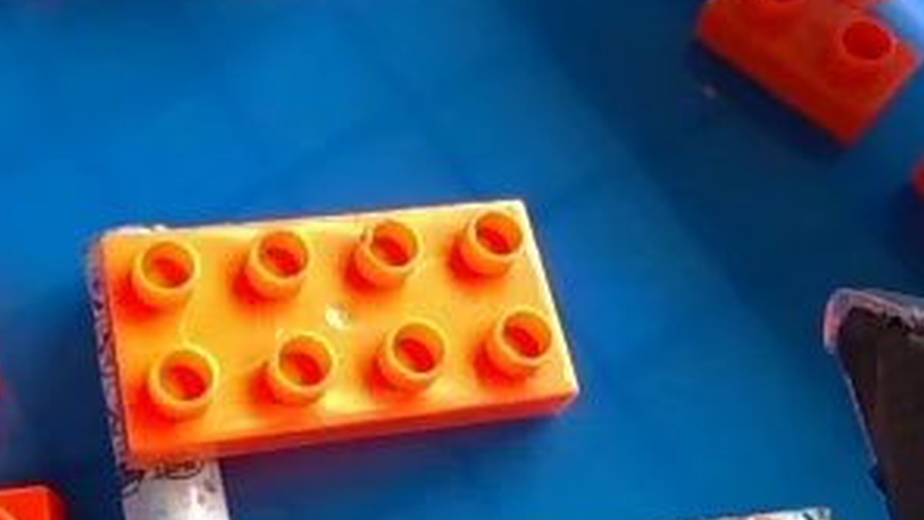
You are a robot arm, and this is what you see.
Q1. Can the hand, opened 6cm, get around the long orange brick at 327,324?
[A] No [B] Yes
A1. B

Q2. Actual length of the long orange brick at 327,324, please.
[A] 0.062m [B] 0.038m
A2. A

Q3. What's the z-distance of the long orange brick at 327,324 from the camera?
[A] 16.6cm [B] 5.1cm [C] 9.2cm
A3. A

